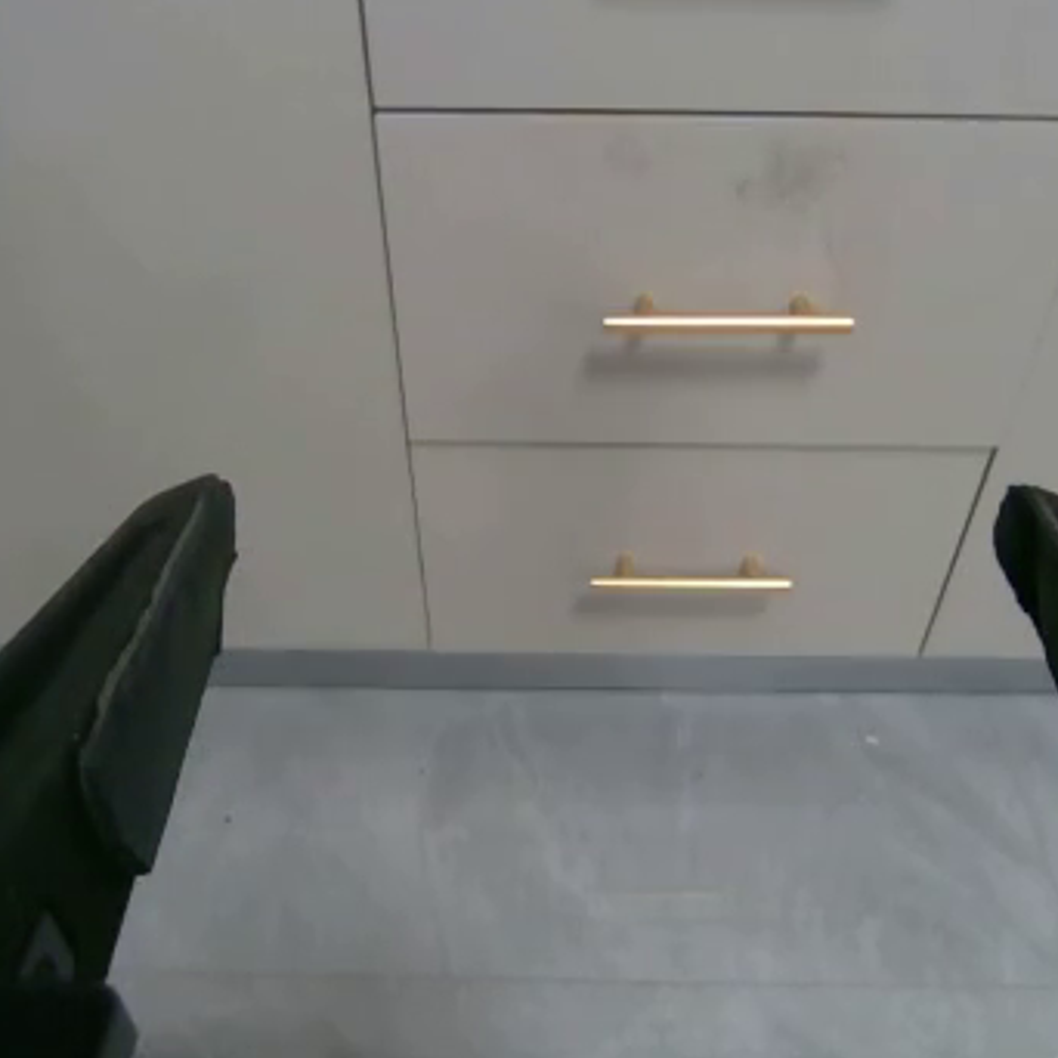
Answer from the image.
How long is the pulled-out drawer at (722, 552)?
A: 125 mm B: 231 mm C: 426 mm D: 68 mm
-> C: 426 mm
